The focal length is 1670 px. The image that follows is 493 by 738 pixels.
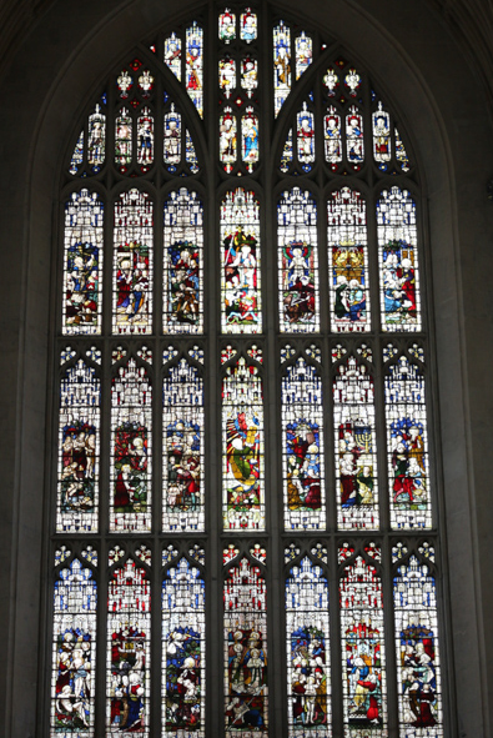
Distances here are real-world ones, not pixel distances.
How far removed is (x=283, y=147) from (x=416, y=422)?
4.18 m

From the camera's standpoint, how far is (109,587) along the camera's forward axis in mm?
20266

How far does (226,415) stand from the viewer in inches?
828

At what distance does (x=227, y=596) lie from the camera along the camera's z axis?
66.5 feet

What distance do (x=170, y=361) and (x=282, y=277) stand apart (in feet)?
6.10

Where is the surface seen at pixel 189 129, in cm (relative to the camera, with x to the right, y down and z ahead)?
(-77, -323, 2237)

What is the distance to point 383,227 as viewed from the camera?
71.8ft

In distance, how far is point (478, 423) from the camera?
20.2m

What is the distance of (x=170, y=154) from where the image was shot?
73.0 feet

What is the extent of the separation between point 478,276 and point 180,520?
189 inches

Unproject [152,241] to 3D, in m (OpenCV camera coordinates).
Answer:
(-1.23, -1.67, 21.81)

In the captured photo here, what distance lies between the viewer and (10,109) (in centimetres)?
2158

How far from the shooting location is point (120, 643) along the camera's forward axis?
789 inches

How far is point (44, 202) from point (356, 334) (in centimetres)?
440

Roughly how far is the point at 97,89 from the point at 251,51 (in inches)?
86.2

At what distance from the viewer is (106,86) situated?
2246 cm

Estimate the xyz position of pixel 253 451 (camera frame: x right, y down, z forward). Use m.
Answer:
(0.09, 1.03, 20.85)

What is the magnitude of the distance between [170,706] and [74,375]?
4.33 meters
